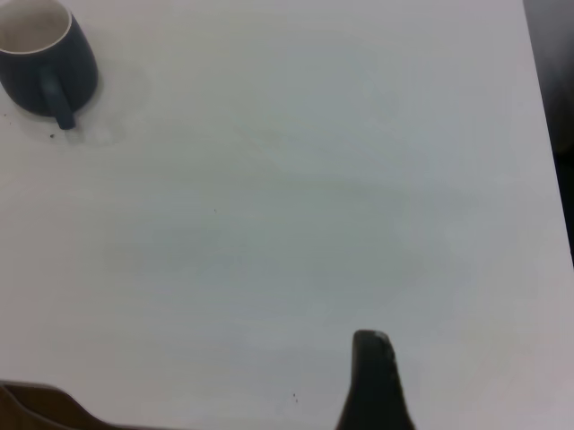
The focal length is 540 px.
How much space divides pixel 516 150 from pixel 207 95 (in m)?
0.326

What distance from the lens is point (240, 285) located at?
48.6 cm

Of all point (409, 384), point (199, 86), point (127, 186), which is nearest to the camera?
point (409, 384)

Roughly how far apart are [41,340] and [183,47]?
1.133ft

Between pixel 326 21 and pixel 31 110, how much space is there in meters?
0.339

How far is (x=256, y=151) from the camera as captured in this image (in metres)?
0.553

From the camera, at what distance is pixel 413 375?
1.496 ft

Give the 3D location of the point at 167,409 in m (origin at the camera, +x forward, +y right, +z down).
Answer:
(0.436, -0.091, 0.151)

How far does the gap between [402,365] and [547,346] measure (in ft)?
0.419

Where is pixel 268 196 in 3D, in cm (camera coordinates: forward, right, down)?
(53.0, -1.3, -2.2)

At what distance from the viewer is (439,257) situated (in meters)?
0.506

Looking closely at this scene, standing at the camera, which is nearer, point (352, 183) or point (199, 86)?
point (352, 183)

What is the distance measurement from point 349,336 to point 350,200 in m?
0.135

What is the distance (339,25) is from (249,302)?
13.87 inches

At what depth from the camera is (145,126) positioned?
56.2 cm

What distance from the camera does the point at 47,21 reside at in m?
0.531

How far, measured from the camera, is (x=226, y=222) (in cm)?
51.5

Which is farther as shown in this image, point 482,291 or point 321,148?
point 321,148

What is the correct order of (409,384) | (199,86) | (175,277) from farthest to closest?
(199,86), (175,277), (409,384)

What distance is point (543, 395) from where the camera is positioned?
45.2 centimetres

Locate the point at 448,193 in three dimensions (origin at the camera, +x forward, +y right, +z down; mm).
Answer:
(538, 164, -25)

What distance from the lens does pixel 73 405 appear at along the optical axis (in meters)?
0.436
